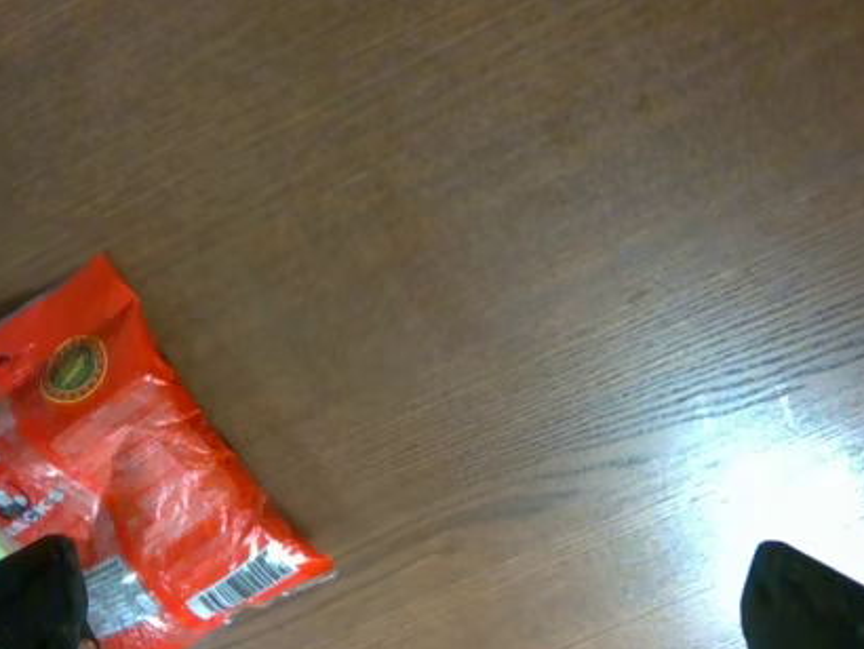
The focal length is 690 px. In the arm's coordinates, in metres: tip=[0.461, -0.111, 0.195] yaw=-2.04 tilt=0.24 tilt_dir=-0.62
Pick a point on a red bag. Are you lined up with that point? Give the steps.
Red bag: pixel (91, 477)
Where the gripper would land: (396, 317)
Gap right in the image ≈ -0.121 m
Gap up in the image ≈ -0.058 m
Image right, in the arm's axes = (cos(yaw), sin(yaw)) = (cos(-2.04), sin(-2.04)) = (-0.452, -0.892)
Image up, in the arm's axes = (-sin(yaw), cos(yaw)) = (0.892, -0.452)
Move = gap right * image right + gap up * image up = -0.121 * (-0.452, -0.892) + (-0.058) * (0.892, -0.452) = (0.003, 0.134) m
New position = tip + move = (0.461, -0.111) + (0.003, 0.134) = (0.464, 0.023) m
Distance to move = sqrt(0.003^2 + 0.134^2) = 0.134 m
Lined up (within 0.02 m)? 0.134 >= 0.02, so no
